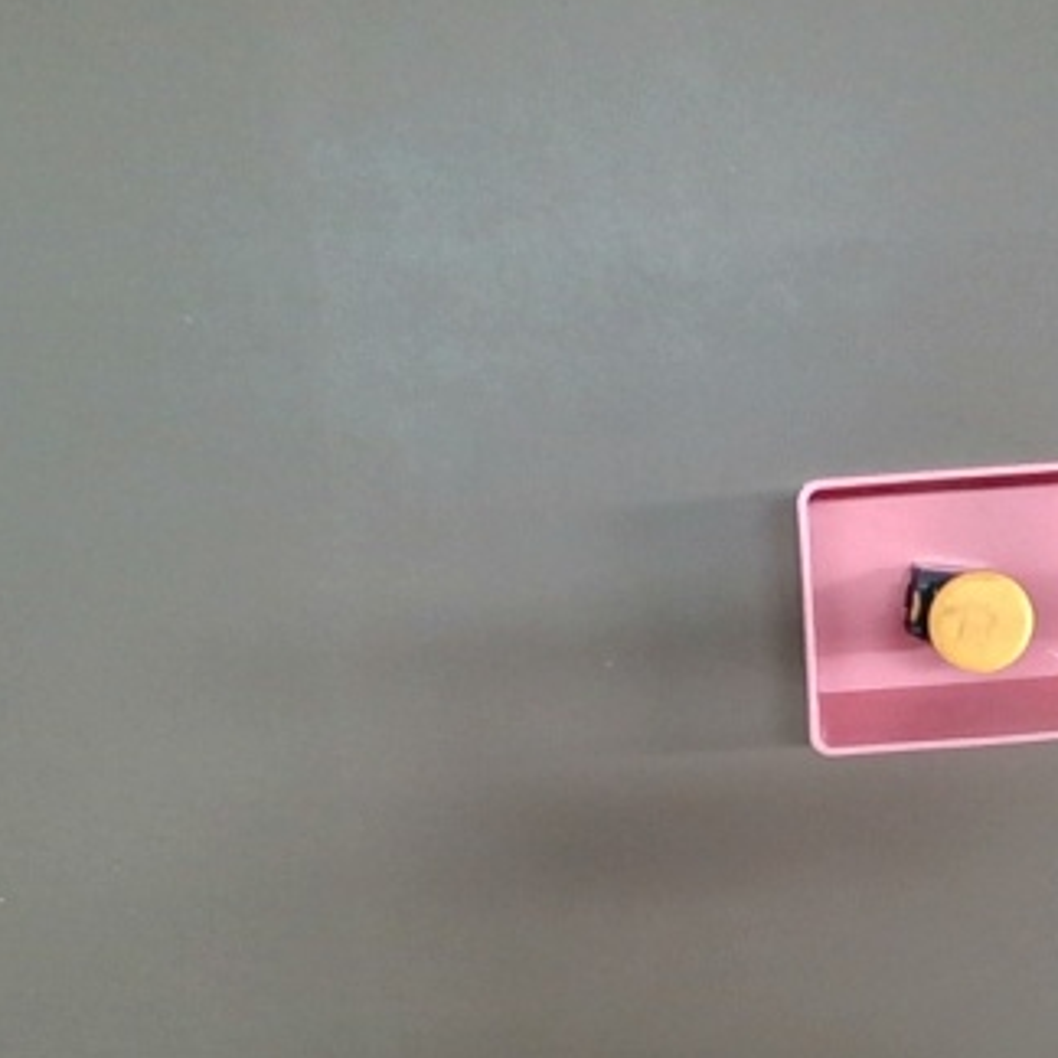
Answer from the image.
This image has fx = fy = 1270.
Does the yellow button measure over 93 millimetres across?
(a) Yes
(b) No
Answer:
b
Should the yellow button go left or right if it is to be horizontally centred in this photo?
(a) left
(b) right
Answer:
a
